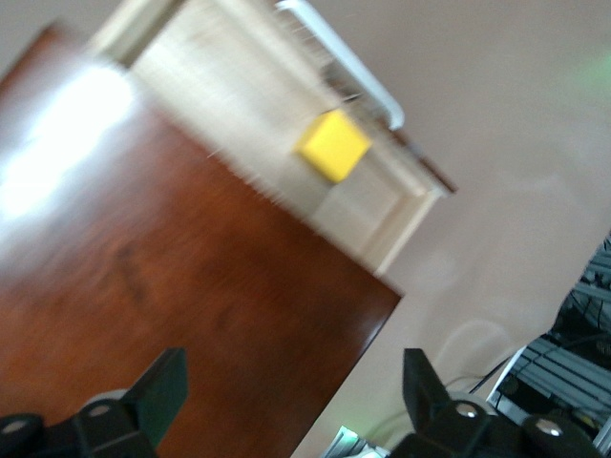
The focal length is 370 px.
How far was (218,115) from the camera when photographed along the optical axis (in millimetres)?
376

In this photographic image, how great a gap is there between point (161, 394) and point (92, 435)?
0.096 ft

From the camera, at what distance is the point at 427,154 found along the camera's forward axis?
0.581m

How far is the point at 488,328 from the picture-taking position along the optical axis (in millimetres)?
696

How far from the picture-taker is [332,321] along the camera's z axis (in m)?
0.338

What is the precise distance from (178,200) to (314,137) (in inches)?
6.02

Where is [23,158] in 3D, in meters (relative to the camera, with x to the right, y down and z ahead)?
(-0.185, -0.048, 0.238)

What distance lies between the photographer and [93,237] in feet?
0.851

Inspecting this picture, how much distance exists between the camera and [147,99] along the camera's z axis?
0.257m

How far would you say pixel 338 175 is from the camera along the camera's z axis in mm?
378

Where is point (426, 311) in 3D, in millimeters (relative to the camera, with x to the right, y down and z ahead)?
(203, 135, 637)

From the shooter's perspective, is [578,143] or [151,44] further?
[578,143]

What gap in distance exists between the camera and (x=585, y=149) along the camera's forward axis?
0.694 meters

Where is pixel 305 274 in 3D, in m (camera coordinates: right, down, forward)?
(-0.003, 0.036, 0.320)

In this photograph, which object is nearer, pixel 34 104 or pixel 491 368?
pixel 34 104

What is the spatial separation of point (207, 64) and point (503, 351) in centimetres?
72.3

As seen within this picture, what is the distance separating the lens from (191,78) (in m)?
0.362

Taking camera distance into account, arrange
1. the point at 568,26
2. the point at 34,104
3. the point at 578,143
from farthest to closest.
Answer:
the point at 578,143, the point at 568,26, the point at 34,104

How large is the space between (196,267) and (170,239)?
0.030 meters

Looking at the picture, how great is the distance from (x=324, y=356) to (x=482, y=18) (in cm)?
56.1

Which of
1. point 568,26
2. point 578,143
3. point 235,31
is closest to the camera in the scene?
point 235,31

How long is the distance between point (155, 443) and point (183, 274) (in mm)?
174
